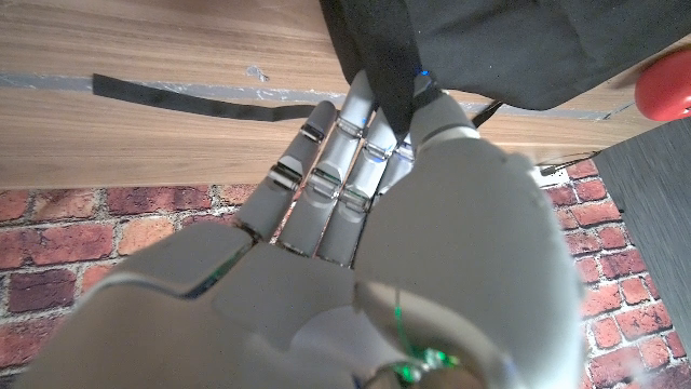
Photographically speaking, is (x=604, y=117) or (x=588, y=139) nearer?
(x=604, y=117)

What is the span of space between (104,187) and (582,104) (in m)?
0.831

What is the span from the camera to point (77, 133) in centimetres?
29.3

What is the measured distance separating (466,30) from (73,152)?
1.651ft

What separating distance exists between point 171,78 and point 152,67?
0.052 ft

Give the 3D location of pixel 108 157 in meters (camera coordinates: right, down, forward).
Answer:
(-0.347, -0.061, 0.346)

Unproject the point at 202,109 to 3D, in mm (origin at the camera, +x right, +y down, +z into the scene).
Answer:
(-165, -97, 269)

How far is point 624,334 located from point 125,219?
1.165 metres

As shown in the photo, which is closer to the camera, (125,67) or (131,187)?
(125,67)

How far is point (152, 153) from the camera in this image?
0.353m

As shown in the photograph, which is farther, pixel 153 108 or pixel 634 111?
pixel 634 111

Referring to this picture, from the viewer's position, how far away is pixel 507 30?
0.236 metres

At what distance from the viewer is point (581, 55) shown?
0.261 m

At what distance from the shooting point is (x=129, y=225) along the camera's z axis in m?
0.448

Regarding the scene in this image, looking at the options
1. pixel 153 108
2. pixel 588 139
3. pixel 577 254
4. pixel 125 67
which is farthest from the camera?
pixel 577 254

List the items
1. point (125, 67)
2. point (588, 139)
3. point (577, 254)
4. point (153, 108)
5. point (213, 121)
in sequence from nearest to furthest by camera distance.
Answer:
1. point (125, 67)
2. point (153, 108)
3. point (213, 121)
4. point (588, 139)
5. point (577, 254)

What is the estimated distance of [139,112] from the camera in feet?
0.904

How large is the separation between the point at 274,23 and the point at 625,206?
211.8cm

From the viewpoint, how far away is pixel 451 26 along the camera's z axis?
0.221 metres

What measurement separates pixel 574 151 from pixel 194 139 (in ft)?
2.705

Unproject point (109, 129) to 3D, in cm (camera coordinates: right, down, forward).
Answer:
(-29.4, -8.4, 29.4)

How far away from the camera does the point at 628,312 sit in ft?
2.076

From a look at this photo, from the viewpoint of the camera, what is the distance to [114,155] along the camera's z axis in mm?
343
